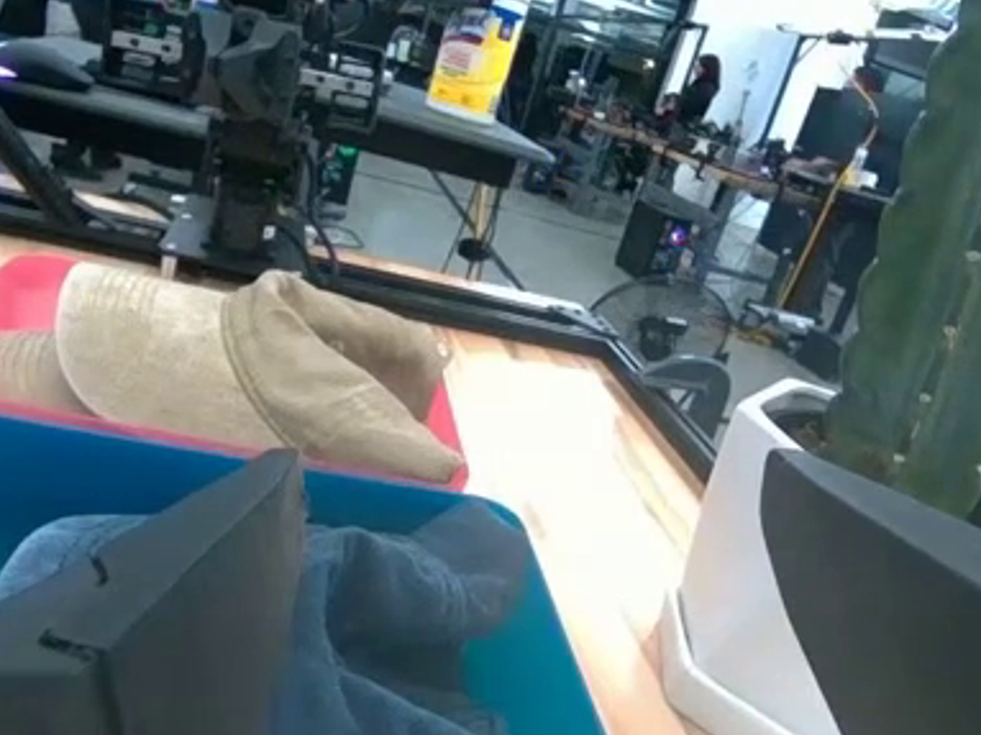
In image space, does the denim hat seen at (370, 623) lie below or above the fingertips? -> below
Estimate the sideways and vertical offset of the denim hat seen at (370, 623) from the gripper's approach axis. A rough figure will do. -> left 5 cm and down 14 cm
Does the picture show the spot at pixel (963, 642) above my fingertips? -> no
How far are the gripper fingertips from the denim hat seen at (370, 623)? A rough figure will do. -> approximately 21 cm
